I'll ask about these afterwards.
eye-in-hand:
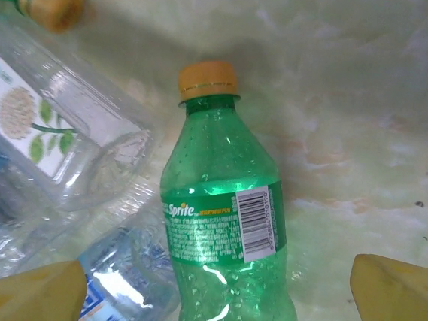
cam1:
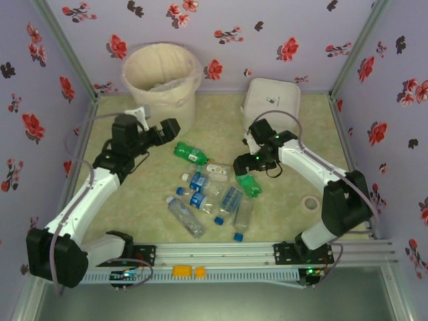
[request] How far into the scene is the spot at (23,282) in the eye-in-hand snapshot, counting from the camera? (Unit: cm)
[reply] 8 cm.
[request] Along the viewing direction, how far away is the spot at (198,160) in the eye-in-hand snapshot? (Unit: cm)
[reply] 14 cm.
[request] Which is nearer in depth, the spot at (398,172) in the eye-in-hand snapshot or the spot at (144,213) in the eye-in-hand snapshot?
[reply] The spot at (398,172) in the eye-in-hand snapshot.
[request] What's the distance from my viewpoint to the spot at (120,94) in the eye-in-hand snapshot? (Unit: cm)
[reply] 15 cm.
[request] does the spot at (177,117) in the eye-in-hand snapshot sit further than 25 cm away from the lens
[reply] No.
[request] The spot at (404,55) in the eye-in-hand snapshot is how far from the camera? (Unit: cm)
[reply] 15 cm.
